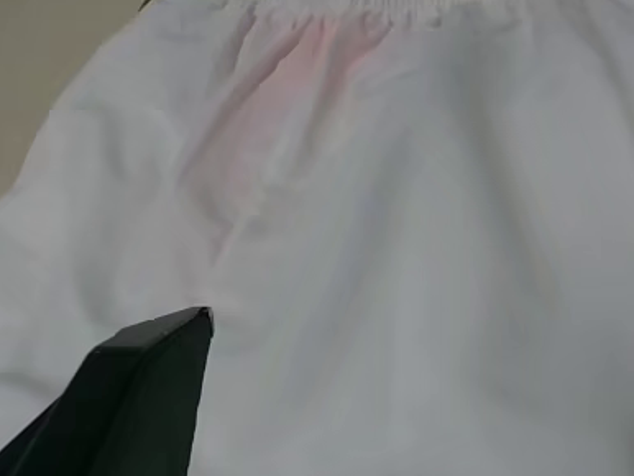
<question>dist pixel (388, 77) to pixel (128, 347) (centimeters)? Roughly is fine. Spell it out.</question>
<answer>Twenty-two centimetres</answer>
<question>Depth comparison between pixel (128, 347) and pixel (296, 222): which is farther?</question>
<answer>Pixel (296, 222)</answer>
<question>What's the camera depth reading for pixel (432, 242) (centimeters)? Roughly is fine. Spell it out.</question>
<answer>Twenty-three centimetres</answer>
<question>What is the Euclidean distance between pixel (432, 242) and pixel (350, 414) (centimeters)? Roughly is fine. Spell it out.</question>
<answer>Seven centimetres</answer>
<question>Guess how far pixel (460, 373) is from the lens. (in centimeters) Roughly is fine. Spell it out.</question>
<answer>Twenty centimetres</answer>
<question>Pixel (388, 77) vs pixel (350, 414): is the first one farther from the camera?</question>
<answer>Yes</answer>
